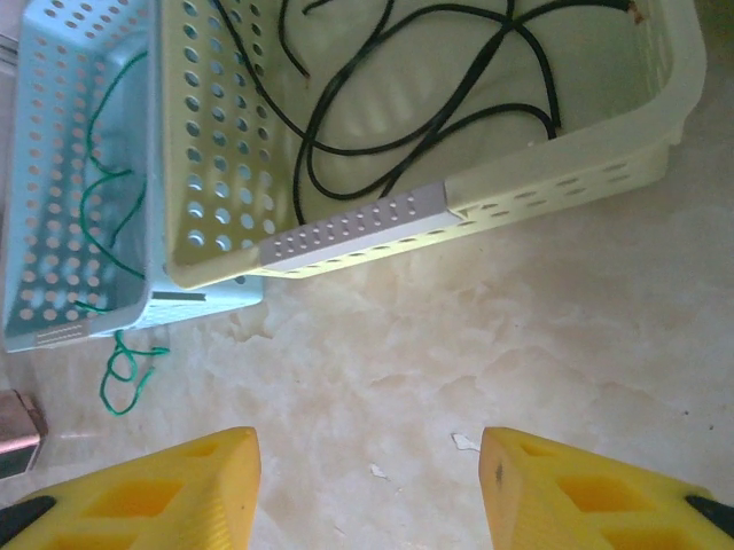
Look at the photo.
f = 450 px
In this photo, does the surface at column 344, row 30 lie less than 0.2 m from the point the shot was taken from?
No.
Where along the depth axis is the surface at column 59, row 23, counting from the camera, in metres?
Approx. 0.387 m.
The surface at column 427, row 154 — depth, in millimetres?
Approx. 229 mm.
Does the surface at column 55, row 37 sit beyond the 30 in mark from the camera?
No.
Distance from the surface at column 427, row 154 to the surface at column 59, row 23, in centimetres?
Approx. 37.2 cm.
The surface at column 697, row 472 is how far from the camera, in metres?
Approx. 0.156 m.
